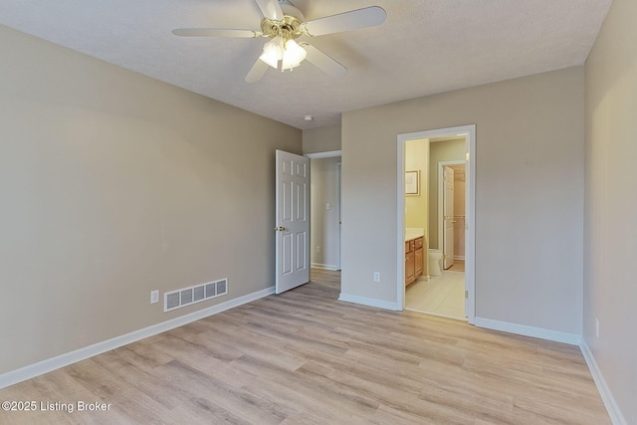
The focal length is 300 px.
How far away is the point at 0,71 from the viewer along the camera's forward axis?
2.04m

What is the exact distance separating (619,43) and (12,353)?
14.1 ft

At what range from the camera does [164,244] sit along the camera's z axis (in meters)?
3.01

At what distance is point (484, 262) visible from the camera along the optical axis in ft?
10.1

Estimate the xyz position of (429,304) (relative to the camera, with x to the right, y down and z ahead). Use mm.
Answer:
(1371, 1131, 3746)

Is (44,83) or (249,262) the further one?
(249,262)

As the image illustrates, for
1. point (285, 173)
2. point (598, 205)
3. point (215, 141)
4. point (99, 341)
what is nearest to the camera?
point (598, 205)

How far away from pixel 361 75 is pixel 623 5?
5.65 ft

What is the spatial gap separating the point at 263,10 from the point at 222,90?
1.68 meters

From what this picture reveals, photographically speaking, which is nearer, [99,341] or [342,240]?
[99,341]

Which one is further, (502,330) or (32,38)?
(502,330)

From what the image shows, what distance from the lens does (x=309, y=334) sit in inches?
114

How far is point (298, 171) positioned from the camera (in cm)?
455

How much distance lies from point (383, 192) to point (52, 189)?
3.10m

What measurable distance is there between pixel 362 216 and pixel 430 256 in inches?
84.7

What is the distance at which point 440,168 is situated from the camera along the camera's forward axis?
19.4ft

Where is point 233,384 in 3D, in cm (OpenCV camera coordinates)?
(-59, 119, 209)

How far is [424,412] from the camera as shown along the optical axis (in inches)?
70.8

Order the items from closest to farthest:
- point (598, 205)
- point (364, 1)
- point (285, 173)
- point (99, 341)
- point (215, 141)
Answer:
point (364, 1) → point (598, 205) → point (99, 341) → point (215, 141) → point (285, 173)

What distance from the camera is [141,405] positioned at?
1874mm

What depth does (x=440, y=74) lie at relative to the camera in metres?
2.78

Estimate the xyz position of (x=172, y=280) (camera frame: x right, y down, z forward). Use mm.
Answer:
(-1485, 689, 3088)

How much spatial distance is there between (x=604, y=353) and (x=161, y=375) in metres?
3.01
